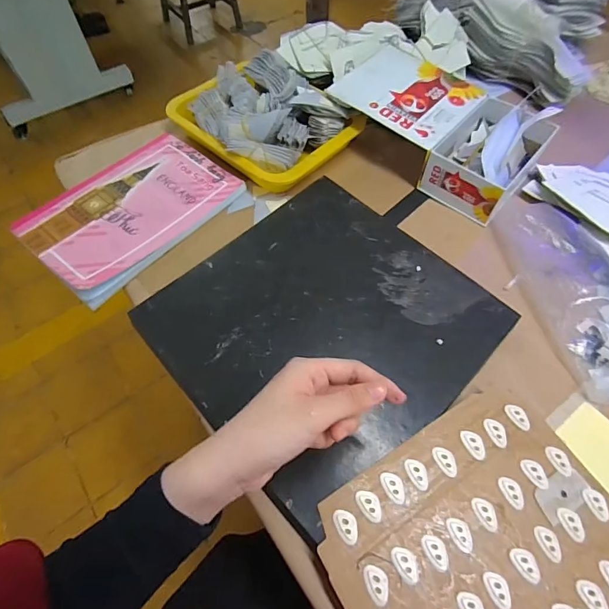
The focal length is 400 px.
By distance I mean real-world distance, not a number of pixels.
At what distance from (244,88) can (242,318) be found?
1.139 ft

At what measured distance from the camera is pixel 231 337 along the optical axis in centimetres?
41.3

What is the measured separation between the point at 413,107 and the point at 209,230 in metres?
0.314

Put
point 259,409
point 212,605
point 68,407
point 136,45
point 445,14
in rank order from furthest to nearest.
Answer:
point 136,45 > point 68,407 > point 445,14 > point 212,605 > point 259,409

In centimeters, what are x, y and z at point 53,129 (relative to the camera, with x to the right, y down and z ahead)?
(-101.4, -70.7, 158.6)

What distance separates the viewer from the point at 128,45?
1.974 metres

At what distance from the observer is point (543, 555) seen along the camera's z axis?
32.3 centimetres

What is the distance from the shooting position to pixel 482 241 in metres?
0.516

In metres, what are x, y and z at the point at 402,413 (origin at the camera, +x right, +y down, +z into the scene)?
(0.090, 0.100, 0.371)

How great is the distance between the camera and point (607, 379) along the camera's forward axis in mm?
407

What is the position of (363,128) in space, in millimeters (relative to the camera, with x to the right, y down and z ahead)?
(83, -247, 553)

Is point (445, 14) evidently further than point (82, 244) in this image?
Yes

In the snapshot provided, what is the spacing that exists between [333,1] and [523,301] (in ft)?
6.520

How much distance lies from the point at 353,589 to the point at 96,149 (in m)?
0.629

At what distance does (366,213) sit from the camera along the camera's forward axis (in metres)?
0.503

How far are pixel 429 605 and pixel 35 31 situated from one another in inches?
75.95

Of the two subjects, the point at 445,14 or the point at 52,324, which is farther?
the point at 52,324

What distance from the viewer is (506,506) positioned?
33.7 cm

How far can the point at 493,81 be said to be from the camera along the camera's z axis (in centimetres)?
66.6

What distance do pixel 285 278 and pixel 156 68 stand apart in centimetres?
189.0

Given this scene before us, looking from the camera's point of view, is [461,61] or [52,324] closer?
[461,61]

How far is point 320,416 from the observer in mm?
264

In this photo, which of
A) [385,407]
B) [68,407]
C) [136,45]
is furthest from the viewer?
[136,45]
